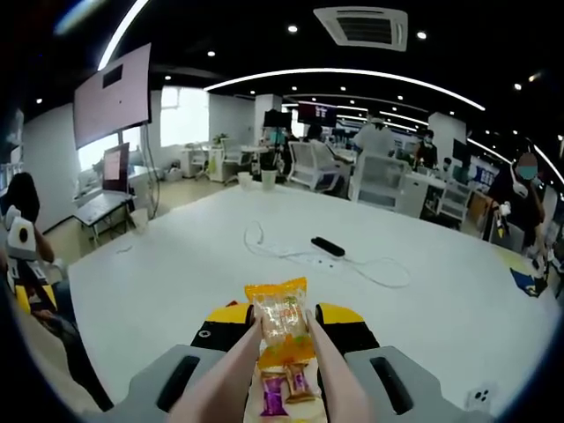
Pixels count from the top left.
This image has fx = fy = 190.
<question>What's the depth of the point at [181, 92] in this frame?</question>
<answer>361 centimeters</answer>
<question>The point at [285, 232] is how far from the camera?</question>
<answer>64 centimeters</answer>
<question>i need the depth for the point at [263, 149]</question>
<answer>370 centimeters</answer>
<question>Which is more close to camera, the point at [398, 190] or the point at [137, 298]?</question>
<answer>The point at [137, 298]</answer>
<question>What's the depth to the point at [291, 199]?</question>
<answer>93 centimeters</answer>
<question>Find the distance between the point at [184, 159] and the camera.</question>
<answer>401 centimeters</answer>
